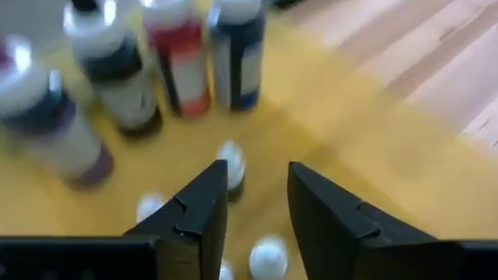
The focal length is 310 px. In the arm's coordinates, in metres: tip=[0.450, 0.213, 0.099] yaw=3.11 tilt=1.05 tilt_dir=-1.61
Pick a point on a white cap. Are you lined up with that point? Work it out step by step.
White cap: at (268, 253)
Where the gripper would land if lowered vertically: (251, 253)
Error right in the picture ≈ 0.004 m
Error up in the picture ≈ -0.013 m
Picture right, in the arm's axes = (cos(yaw), sin(yaw)) = (cos(3.11), sin(3.11)) = (-1.000, 0.032)
Picture up, in the arm's axes = (-sin(yaw), cos(yaw)) = (-0.032, -1.000)
Move = error right × picture right + error up × picture up = 0.004 × (-1.000, 0.032) + (-0.013) × (-0.032, -1.000) = (-0.004, 0.013) m
Target = tip + move = (0.450, 0.213) + (-0.004, 0.013) = (0.446, 0.226) m
Length of the move = √((-0.004)² + 0.013²) = 0.014 m
Lined up (within 0.02 m)? 0.014 < 0.02, so yes
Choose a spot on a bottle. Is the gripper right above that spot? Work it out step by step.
Bottle: at (170, 15)
Where the gripper would land if lowered vertically: (251, 253)
Error right in the picture ≈ -0.044 m
Error up in the picture ≈ 0.090 m
Picture right, in the arm's axes = (cos(yaw), sin(yaw)) = (cos(3.11), sin(3.11)) = (-1.000, 0.032)
Picture up, in the arm's axes = (-sin(yaw), cos(yaw)) = (-0.032, -1.000)
Move = error right × picture right + error up × picture up = -0.044 × (-1.000, 0.032) + 0.090 × (-0.032, -1.000) = (0.041, -0.091) m
Target = tip + move = (0.450, 0.213) + (0.041, -0.091) = (0.491, 0.122) m
Length of the move = √(0.041² + (-0.091)²) = 0.100 m
Lined up (within 0.02 m)? 0.100 ≥ 0.02, so no
